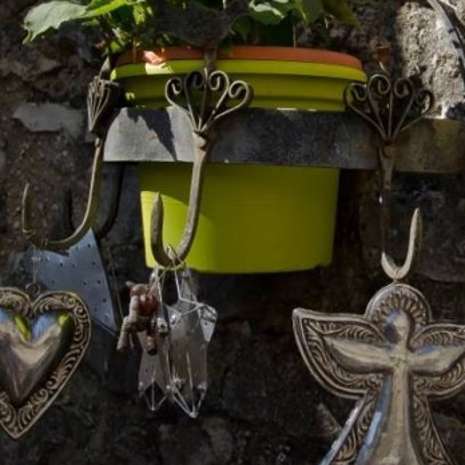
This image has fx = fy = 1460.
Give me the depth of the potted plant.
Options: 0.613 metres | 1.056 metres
1.056 metres
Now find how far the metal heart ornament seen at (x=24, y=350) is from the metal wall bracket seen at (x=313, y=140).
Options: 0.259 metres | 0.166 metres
0.259 metres
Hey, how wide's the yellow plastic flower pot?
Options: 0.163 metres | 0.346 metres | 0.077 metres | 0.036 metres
0.163 metres
